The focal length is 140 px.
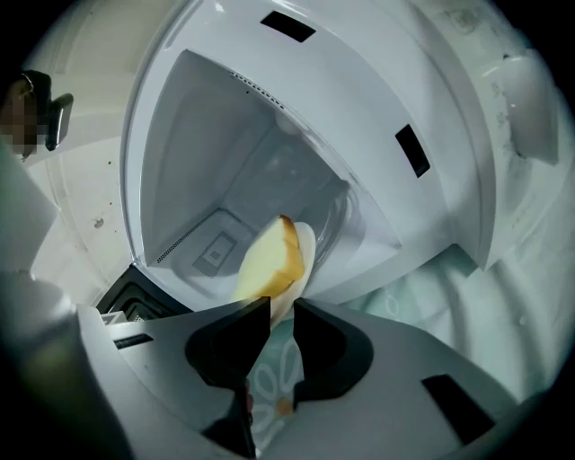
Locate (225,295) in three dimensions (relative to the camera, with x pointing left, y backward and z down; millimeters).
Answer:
(117, -241, 130)

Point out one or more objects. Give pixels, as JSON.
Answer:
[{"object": "bread", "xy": [268, 263]}]

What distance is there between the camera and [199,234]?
0.947ft

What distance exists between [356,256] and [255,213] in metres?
0.32

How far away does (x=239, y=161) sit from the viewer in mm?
276

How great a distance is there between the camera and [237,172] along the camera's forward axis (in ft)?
1.02

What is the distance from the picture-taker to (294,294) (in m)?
0.11

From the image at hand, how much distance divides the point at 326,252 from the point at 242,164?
0.924ft

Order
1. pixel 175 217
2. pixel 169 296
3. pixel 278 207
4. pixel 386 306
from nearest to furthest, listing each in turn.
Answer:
pixel 386 306 < pixel 169 296 < pixel 175 217 < pixel 278 207

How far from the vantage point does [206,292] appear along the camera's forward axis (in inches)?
8.72

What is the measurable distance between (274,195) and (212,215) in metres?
0.17

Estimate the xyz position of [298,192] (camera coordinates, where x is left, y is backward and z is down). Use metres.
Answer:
(-0.033, -0.325, -0.091)

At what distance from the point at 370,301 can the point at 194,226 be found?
1.126 feet

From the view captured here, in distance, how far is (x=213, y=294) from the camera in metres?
0.23

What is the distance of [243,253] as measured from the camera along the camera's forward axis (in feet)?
1.15

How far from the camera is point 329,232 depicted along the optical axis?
148mm

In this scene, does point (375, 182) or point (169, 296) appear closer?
point (375, 182)

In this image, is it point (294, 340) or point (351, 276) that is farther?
point (294, 340)
